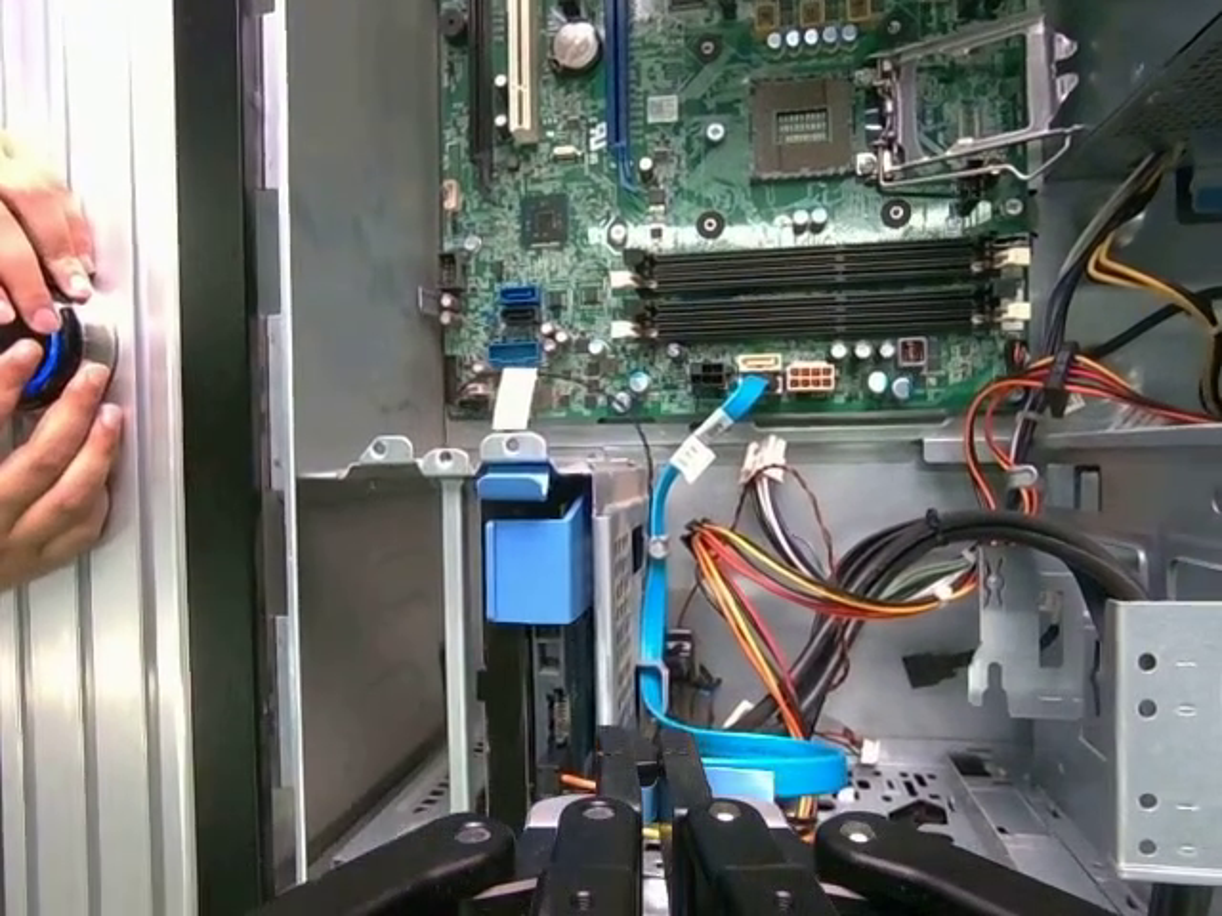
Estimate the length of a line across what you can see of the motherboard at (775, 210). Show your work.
Real span ~ 24.6 cm
Opposite edges: (442, 210), (1032, 210)
Span in pixels = 1032 - 442 = 590 px
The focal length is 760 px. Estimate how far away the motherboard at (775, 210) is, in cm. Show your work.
Depth = focal length * real span / span in pixels = 760 * 24.6 / 590 = 31.7 cm
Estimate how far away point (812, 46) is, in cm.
30.8
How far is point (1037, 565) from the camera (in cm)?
25.8
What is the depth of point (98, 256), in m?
0.394
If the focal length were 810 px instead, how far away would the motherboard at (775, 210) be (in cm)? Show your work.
Depth = focal length * real span / span in pixels = 810 * 24.6 / 590 = 33.8 cm
